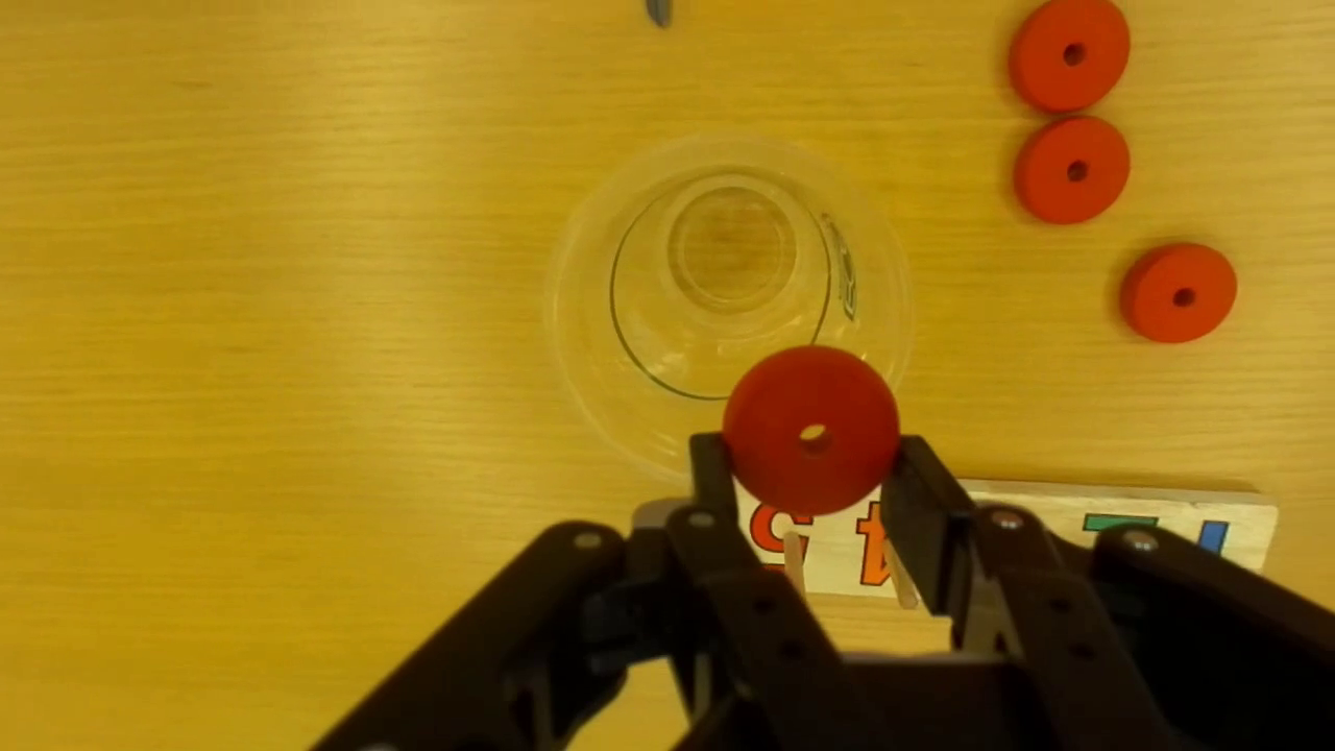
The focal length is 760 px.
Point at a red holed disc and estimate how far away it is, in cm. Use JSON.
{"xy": [814, 391], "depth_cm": 16.2}
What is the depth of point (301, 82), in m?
0.287
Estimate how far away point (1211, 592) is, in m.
0.106
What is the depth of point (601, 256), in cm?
30.3
